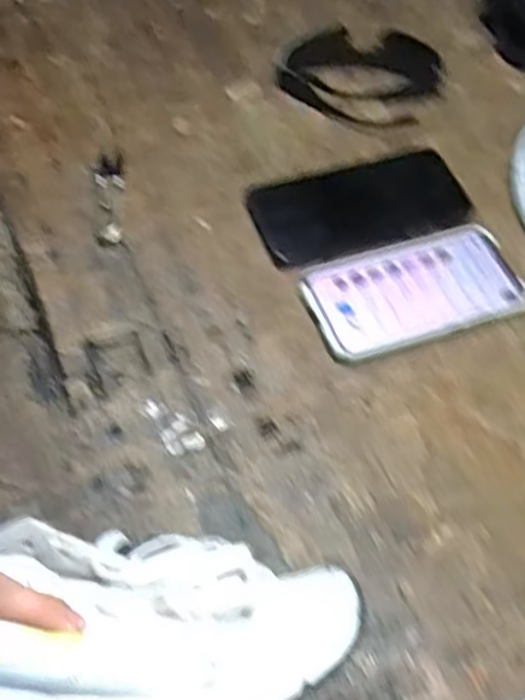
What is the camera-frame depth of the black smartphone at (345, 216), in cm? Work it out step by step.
Opposite edges: (258, 233), (461, 184)
True size across the line of sight ≈ 16.5 cm
Size in the image = sqrt((461 - 258)^2 + (233 - 184)^2) = 209 px
Focal length ≈ 690 px
Depth = focal length * true size / size in the image = 690 * 16.5 / 209 = 54.5 cm
